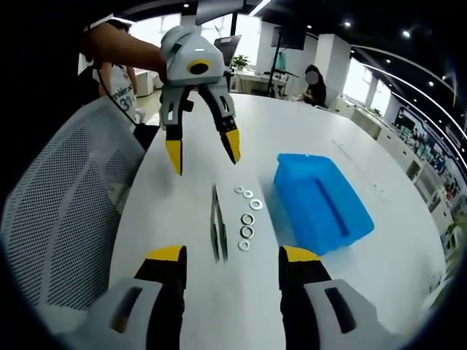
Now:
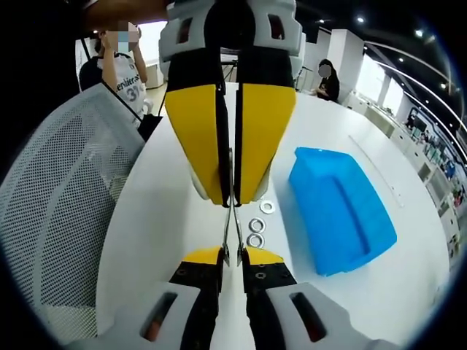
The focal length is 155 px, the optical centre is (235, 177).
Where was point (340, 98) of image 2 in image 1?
[327, 103]
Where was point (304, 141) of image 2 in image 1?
[289, 147]
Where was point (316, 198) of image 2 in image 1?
[296, 194]
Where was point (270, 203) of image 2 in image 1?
[258, 201]
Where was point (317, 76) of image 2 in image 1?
[303, 82]
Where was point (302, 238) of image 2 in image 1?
[287, 229]
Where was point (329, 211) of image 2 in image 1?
[310, 207]
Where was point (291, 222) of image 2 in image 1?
[277, 216]
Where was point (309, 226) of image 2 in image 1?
[292, 218]
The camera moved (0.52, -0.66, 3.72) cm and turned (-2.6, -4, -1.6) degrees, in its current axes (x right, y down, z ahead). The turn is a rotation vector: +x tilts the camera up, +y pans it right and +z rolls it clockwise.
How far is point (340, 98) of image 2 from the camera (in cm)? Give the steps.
Same point in image 1: (327, 103)
Lens distortion: too large to triangulate
Estimated depth ~ 174.9 cm
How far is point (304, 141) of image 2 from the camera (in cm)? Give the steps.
Same point in image 1: (289, 147)
Lens distortion: too large to triangulate
Estimated depth ~ 32.1 cm
